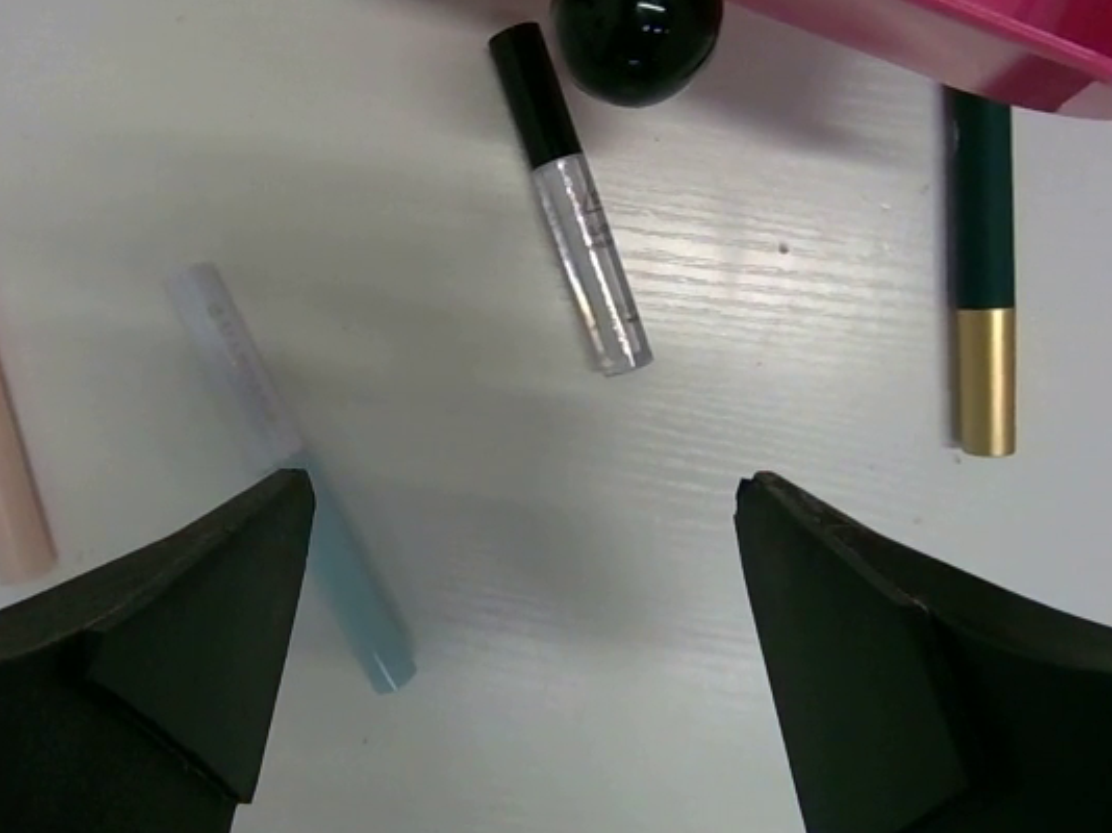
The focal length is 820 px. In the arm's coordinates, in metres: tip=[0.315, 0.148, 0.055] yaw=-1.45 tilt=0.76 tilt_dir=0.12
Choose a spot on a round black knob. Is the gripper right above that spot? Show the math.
Round black knob: at (636, 5)
Going straight down, the gripper lands at: (524, 422)
Offset right in the picture ≈ 0.019 m
Offset up in the picture ≈ 0.083 m
Picture right, in the arm's axes = (cos(yaw), sin(yaw)) = (cos(-1.45), sin(-1.45)) = (0.121, -0.993)
Picture up, in the arm's axes = (-sin(yaw), cos(yaw)) = (0.993, 0.121)
Move = offset right × picture right + offset up × picture up = 0.019 × (0.121, -0.993) + 0.083 × (0.993, 0.121) = (0.085, -0.009) m
Target = tip + move = (0.315, 0.148) + (0.085, -0.009) = (0.400, 0.139) m
Distance to move = √(0.085² + (-0.009)²) = 0.085 m
Lined up (within 0.02 m)? 0.085 ≥ 0.02, so no
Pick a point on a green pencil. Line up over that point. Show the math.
Green pencil: at (983, 140)
Going straight down, the gripper lands at: (524, 422)
Offset right in the picture ≈ 0.117 m
Offset up in the picture ≈ 0.073 m
Picture right, in the arm's axes = (cos(yaw), sin(yaw)) = (cos(-1.45), sin(-1.45)) = (0.121, -0.993)
Picture up, in the arm's axes = (-sin(yaw), cos(yaw)) = (0.993, 0.121)
Move = offset right × picture right + offset up × picture up = 0.117 × (0.121, -0.993) + 0.073 × (0.993, 0.121) = (0.087, -0.107) m
Target = tip + move = (0.315, 0.148) + (0.087, -0.107) = (0.402, 0.041) m
Distance to move = √(0.087² + (-0.107)²) = 0.138 m
Lined up before the move (within 0.02 m)? 0.138 ≥ 0.02, so no
